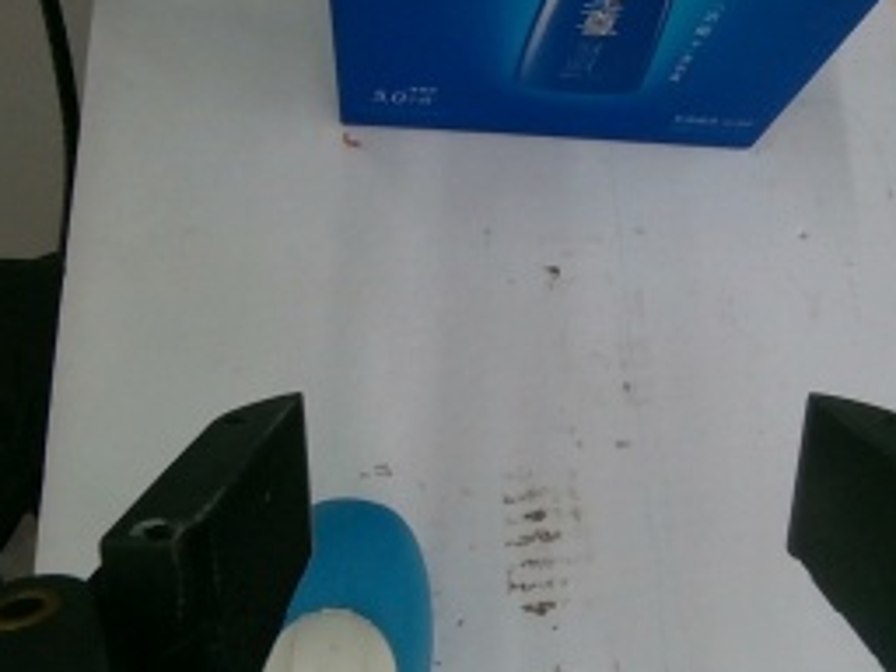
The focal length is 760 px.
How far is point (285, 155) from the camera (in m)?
0.421
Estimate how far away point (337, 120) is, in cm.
43.0
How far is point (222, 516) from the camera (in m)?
0.074
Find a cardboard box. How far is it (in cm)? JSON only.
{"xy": [670, 61], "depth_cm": 37.7}
